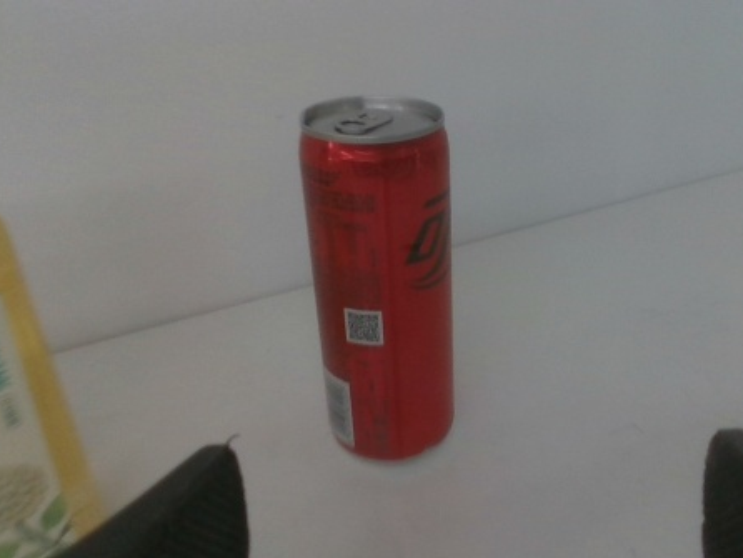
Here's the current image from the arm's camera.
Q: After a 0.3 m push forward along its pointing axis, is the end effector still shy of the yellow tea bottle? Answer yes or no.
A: no
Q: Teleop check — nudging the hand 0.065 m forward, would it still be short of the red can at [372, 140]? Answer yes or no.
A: yes
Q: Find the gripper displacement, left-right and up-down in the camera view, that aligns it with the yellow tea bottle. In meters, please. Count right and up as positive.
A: -0.151, -0.080
